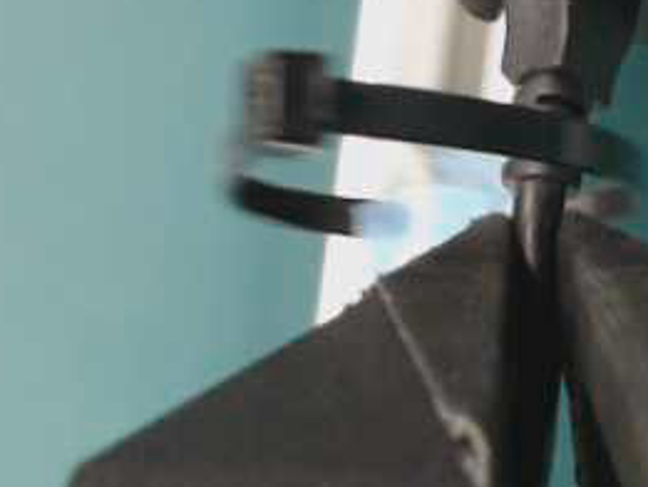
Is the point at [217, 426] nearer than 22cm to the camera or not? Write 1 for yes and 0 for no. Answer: 1
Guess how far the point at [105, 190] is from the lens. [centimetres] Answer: 23cm
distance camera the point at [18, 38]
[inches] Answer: 9in
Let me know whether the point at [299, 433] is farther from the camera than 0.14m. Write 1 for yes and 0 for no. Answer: 0
